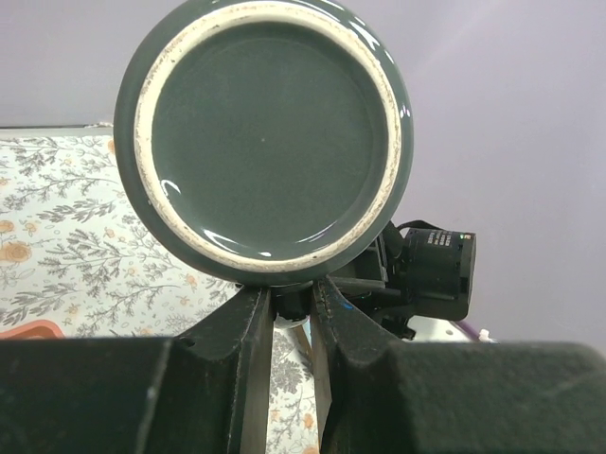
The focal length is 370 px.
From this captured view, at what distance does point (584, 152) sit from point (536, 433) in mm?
616

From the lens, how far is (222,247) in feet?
0.339

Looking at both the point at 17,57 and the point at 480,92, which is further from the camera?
the point at 480,92

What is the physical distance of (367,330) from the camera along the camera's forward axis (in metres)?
0.082

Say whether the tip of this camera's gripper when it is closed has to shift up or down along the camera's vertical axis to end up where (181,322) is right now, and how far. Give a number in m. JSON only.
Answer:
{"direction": "down", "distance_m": 0.119}

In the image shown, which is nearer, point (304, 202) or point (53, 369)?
point (53, 369)

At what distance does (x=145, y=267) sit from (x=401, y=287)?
1.338ft

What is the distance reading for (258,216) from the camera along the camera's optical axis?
0.103 meters

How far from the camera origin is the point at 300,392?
2.046ft

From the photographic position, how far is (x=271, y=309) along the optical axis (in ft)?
0.377

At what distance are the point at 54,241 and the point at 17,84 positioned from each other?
0.221 metres

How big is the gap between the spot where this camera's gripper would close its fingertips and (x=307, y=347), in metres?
0.536

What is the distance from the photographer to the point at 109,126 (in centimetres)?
66.4

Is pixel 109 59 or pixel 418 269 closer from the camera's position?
pixel 418 269

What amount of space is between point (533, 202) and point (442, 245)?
1.214ft

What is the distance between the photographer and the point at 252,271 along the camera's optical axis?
106mm

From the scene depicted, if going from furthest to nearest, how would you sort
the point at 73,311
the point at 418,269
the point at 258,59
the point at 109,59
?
the point at 109,59, the point at 73,311, the point at 418,269, the point at 258,59

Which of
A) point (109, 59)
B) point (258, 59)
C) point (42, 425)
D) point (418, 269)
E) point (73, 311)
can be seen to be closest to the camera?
point (42, 425)

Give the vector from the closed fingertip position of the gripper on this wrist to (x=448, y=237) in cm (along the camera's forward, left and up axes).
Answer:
(14.0, -12.1, 1.2)

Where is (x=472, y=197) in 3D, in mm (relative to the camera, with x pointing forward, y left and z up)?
(610, -291, 55)

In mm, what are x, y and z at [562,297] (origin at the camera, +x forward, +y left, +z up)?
(561, -409, -103)

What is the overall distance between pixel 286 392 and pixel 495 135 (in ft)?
1.722

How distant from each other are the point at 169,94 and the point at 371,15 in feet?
2.159

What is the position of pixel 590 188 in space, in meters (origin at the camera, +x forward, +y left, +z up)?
(0.507, -0.408, 0.058)

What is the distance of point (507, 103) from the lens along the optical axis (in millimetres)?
547

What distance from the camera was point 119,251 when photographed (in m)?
0.549

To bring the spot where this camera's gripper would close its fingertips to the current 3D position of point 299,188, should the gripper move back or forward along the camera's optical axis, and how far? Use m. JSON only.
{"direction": "back", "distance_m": 0.046}
